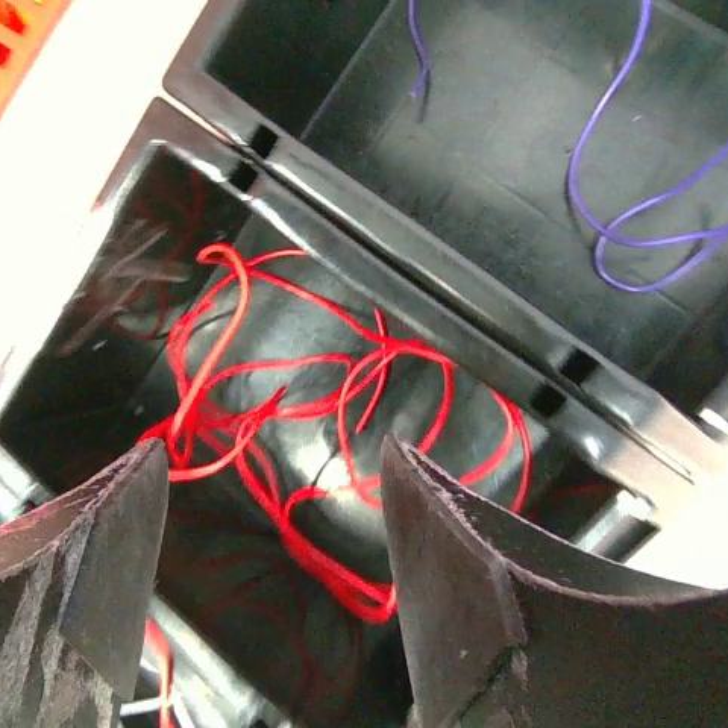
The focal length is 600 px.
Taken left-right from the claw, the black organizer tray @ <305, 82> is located 0.4 inches to the right.
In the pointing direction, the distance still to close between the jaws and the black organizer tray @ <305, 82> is 4.6 inches.
